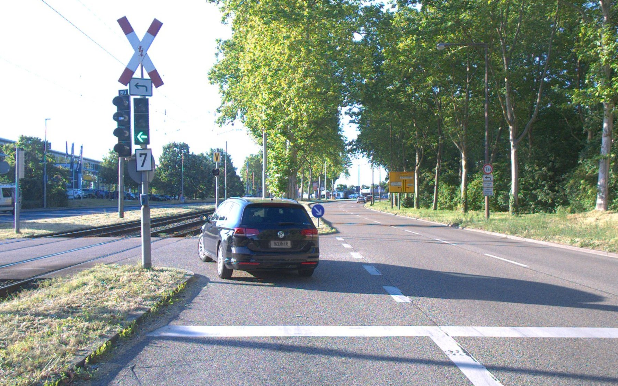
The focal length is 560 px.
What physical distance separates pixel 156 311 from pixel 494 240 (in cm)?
1711

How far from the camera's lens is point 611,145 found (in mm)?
30693

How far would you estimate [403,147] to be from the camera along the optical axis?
78350 mm

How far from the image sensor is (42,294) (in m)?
8.15

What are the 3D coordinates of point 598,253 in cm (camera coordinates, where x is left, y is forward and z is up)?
(-883, 1710, -175)

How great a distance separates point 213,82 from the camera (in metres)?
57.1

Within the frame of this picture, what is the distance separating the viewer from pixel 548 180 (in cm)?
4671

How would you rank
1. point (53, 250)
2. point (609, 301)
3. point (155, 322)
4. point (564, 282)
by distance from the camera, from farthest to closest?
point (53, 250), point (564, 282), point (609, 301), point (155, 322)

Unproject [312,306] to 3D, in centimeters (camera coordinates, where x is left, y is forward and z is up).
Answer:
(-5, 780, -151)

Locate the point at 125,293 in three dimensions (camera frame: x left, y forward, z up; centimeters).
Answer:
(254, 774, -132)

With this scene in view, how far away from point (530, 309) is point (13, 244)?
16729 millimetres

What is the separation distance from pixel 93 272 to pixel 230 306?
4.00 m

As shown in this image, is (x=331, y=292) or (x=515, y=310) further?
(x=331, y=292)

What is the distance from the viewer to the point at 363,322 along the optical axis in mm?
6993

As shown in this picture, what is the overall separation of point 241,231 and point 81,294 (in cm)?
269

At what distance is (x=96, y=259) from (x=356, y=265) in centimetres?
633

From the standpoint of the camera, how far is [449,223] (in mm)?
34351

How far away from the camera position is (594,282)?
35.0 feet

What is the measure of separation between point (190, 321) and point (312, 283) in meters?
3.27

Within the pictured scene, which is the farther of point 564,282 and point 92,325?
point 564,282

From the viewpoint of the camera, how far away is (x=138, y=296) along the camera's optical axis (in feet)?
25.0

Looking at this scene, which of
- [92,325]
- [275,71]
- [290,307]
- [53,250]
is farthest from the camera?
[275,71]

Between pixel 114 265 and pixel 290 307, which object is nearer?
pixel 290 307
